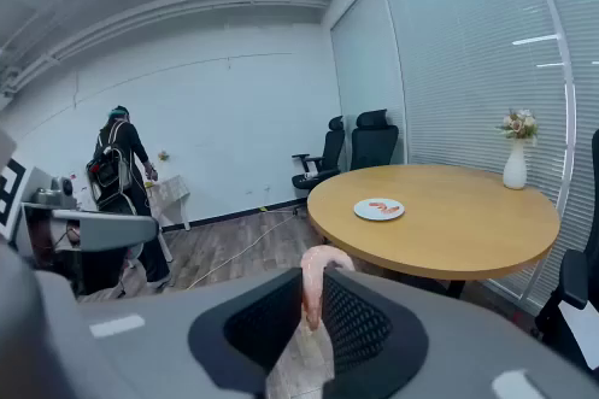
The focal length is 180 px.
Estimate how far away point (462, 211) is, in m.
0.44
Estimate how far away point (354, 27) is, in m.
1.49
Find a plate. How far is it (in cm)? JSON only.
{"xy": [379, 210], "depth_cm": 52.0}
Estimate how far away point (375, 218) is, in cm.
47.6
